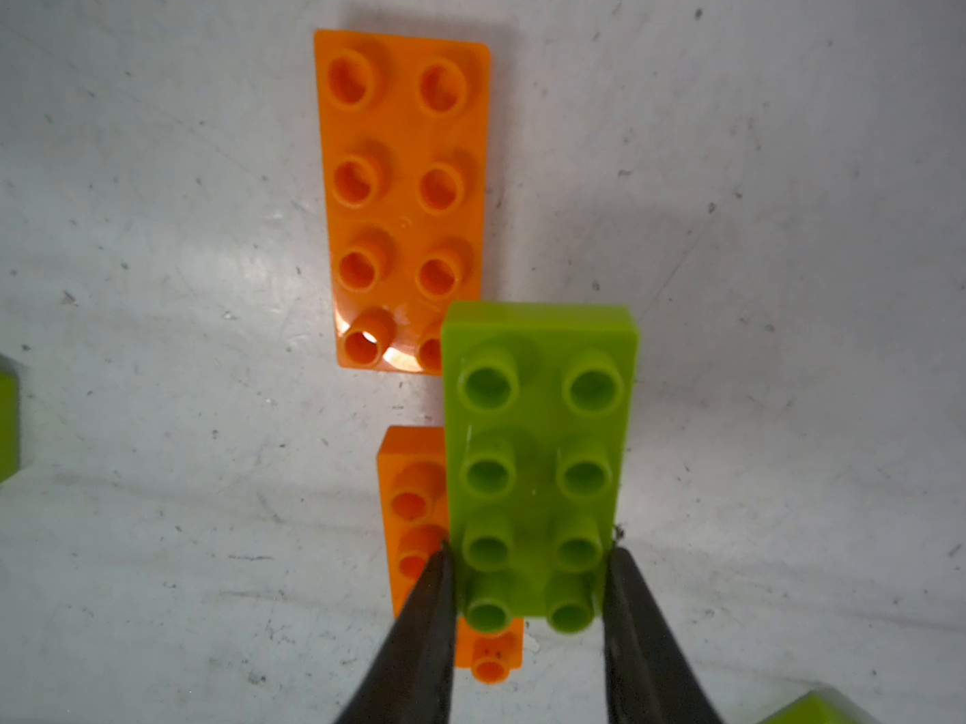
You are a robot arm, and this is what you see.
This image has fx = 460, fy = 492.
the orange brick at pixel x=403, y=89 width, estimated ... 0.030 m
depth at the orange brick at pixel x=403, y=89 ... 0.085 m
d(the lime-green brick at pixel x=539, y=365, the orange brick at pixel x=403, y=89) ... 0.054 m
